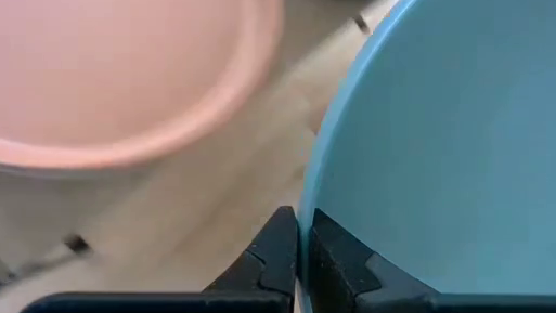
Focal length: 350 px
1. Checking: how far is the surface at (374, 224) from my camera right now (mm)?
around 120 mm
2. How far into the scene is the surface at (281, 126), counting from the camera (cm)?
around 36.8 cm
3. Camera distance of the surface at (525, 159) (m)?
around 0.138 m
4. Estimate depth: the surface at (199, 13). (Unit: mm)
around 197 mm
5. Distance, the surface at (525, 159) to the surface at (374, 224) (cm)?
around 7.0 cm
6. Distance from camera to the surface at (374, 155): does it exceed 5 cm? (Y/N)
Y
